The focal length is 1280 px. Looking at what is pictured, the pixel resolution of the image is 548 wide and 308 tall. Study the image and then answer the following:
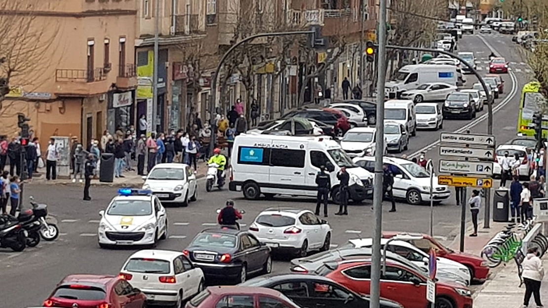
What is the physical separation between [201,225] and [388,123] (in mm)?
23094

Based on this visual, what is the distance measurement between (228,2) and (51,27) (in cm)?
1798

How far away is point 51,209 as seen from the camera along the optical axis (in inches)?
1491

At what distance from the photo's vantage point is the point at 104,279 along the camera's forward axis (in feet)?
70.0

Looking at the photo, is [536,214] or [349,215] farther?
[349,215]

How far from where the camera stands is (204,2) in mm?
64500

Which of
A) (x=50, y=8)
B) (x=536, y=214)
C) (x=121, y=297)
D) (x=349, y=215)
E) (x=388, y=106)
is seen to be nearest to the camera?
(x=121, y=297)

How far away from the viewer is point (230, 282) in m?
27.1

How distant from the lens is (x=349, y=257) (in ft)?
84.5

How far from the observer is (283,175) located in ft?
137

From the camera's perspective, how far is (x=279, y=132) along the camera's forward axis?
51.0m

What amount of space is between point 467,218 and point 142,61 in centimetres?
2089

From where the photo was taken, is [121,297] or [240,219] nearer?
[121,297]

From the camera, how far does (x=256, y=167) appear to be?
41875 millimetres

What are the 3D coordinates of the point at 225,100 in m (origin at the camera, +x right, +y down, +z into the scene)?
(-2.53, -2.83, 67.44)

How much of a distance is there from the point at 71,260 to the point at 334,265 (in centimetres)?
738

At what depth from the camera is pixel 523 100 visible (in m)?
63.7

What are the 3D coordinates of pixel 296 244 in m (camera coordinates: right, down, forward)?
(0.55, 2.20, 31.17)

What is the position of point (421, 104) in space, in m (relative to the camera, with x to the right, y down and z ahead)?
(8.04, -2.71, 69.75)

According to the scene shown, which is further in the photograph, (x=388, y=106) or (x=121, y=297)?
(x=388, y=106)

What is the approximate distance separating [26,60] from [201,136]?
38.0 ft

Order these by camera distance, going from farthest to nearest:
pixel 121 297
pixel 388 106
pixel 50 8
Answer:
pixel 388 106
pixel 50 8
pixel 121 297

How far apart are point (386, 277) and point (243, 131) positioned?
110 feet
